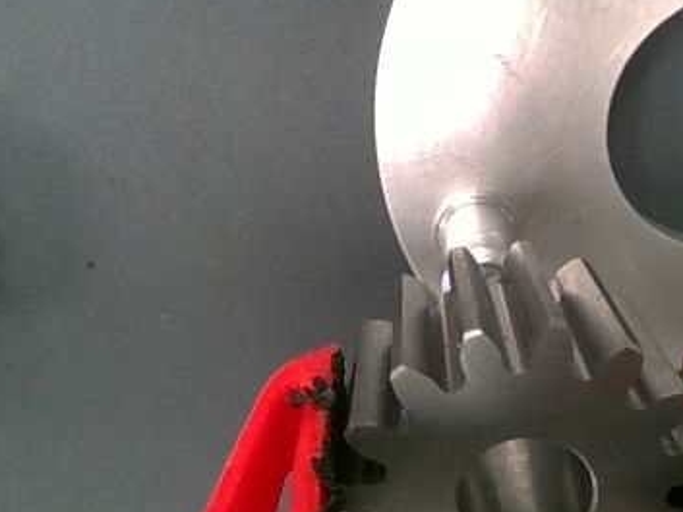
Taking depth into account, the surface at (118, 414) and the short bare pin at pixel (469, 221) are 0.099 m apart.
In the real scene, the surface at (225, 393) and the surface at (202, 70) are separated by 0.076 m, point to point.
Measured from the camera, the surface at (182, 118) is 0.159 m away.
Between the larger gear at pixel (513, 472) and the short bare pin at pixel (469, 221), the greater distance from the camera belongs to the short bare pin.
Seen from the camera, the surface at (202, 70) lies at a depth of 0.155 m.
